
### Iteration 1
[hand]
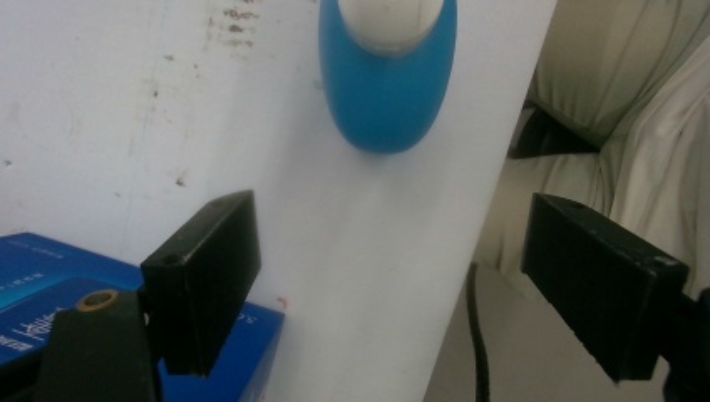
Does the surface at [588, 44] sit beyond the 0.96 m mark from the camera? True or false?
False.


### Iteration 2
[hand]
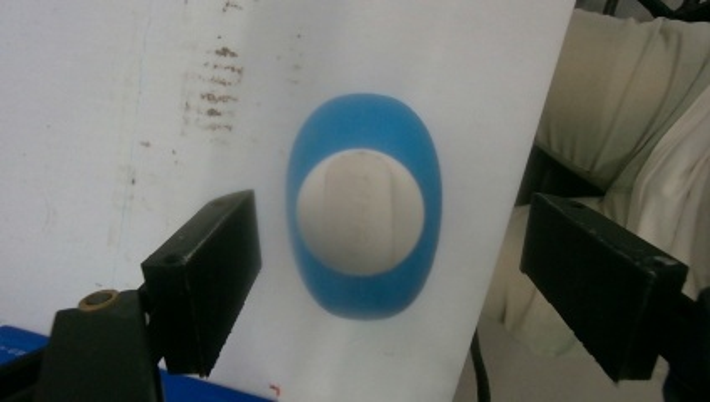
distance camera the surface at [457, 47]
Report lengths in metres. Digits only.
0.26


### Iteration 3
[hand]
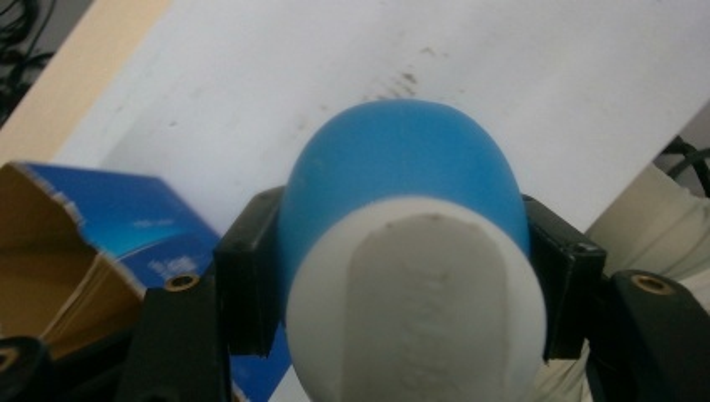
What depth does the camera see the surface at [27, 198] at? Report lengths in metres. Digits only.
0.29

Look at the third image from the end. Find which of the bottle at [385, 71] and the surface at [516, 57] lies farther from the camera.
surface at [516, 57]


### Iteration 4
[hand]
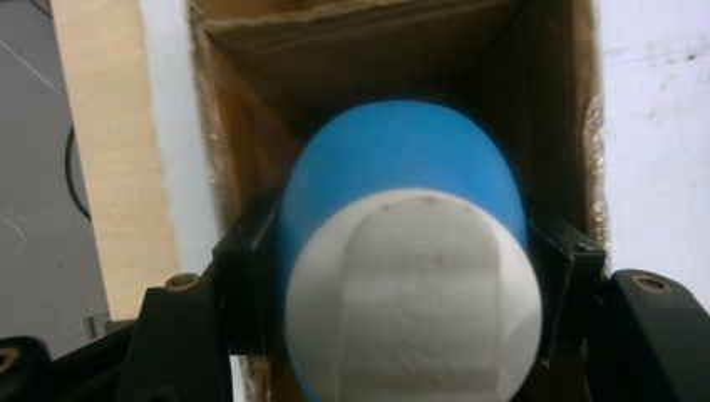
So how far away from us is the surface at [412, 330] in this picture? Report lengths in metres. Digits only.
0.06


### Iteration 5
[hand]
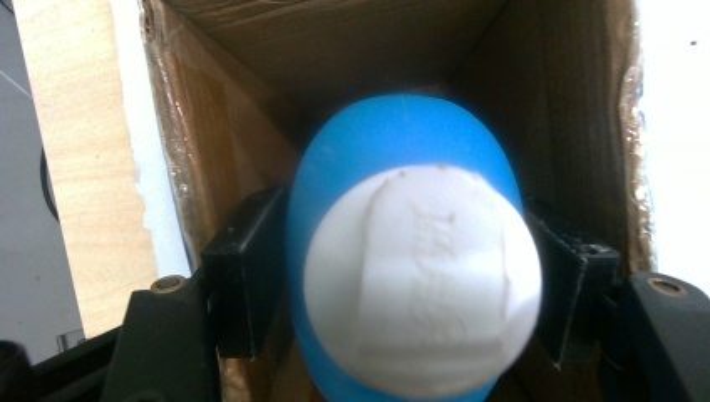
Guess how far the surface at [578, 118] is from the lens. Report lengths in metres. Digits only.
0.09

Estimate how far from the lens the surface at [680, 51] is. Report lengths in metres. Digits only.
0.22

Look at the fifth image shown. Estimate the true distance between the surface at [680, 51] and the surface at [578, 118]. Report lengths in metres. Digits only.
0.21

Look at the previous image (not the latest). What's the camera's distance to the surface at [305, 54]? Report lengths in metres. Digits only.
0.12

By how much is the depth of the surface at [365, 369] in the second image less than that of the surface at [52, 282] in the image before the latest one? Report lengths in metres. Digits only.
0.75

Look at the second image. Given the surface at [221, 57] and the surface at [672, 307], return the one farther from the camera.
surface at [221, 57]

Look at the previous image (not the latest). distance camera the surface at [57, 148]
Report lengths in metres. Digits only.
1.01

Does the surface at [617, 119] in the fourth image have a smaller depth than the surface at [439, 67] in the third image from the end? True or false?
True.

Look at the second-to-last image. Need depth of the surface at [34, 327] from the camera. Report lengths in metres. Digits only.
1.07

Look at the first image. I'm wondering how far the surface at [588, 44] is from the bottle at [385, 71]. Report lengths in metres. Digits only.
0.40

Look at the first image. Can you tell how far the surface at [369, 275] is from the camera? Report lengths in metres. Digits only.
0.31

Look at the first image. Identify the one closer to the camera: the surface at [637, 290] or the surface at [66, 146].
surface at [637, 290]

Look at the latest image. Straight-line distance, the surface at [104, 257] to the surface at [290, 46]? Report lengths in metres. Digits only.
0.25

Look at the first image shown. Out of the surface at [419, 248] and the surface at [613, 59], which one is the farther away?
surface at [613, 59]

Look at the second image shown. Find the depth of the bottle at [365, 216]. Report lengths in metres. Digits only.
0.09

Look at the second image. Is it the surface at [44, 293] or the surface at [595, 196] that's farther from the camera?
surface at [595, 196]

